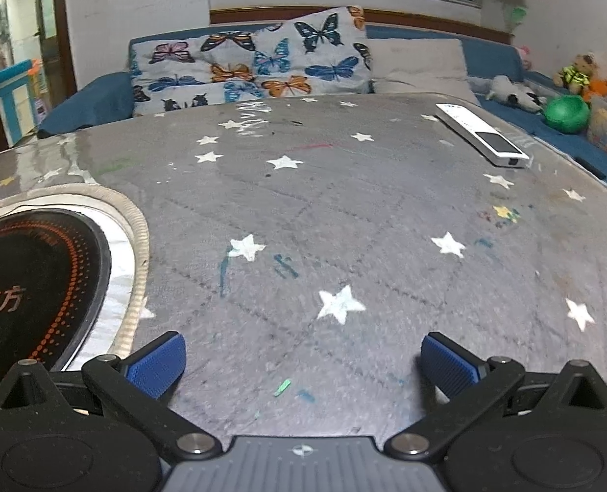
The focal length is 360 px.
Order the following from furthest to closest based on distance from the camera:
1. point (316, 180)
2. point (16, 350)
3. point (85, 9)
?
point (85, 9) → point (316, 180) → point (16, 350)

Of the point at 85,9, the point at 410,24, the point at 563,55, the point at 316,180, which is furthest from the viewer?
the point at 410,24

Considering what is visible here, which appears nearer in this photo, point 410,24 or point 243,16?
point 243,16

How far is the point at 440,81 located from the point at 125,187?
1.867 m

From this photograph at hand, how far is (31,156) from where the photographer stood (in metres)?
0.360

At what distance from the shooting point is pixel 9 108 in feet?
6.733

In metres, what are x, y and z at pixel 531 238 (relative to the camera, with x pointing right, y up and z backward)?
(0.162, 0.006, -0.222)

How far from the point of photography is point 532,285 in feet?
0.605

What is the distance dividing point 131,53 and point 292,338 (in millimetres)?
1816

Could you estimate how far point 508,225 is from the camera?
9.28 inches

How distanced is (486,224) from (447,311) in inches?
3.88

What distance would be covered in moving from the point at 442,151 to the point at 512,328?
8.96 inches

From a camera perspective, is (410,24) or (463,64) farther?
(410,24)

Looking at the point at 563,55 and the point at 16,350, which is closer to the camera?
the point at 16,350

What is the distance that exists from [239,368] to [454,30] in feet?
9.031

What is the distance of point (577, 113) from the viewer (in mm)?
1363

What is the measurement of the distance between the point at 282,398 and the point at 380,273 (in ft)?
0.299

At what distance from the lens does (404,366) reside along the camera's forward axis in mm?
148

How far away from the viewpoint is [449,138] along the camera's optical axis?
0.372 m

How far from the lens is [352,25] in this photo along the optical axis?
154.1 centimetres

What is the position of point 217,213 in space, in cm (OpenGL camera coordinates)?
(-5.9, 2.2, -24.6)

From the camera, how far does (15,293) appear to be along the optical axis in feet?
0.603

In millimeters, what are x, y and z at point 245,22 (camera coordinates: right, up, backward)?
(-312, 1213, -1682)
